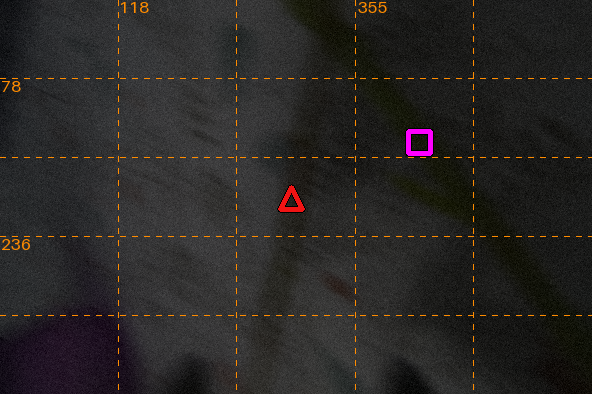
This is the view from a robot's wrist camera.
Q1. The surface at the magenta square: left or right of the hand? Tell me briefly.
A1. From what I can see, right.

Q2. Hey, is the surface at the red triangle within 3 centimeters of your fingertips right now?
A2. No

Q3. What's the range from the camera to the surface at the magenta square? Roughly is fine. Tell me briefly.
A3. Approximately 10 centimeters.

